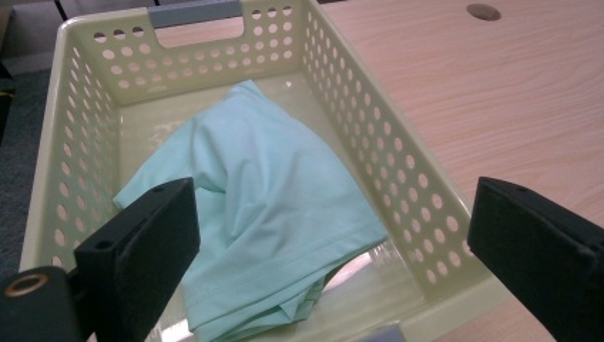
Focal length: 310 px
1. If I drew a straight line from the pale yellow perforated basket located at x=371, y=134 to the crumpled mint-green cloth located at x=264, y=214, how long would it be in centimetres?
10.1cm
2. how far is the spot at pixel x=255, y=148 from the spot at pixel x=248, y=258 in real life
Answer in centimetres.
8.4cm
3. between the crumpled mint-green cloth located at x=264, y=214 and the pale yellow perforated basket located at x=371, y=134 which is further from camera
the pale yellow perforated basket
